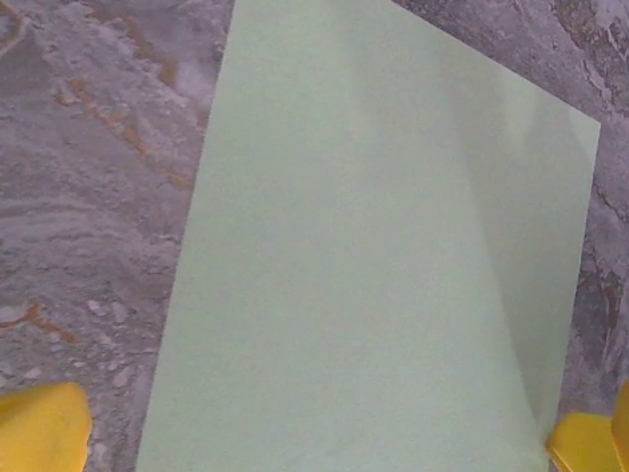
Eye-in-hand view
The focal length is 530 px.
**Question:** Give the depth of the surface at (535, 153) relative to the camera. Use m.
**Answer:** 0.225

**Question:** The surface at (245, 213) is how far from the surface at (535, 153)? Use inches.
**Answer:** 5.5

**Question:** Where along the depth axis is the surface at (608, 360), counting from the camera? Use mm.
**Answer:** 270

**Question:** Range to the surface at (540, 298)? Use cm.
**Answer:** 23.4

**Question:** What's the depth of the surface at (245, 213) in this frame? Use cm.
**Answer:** 15.4

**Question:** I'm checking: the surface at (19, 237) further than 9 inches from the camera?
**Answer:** No

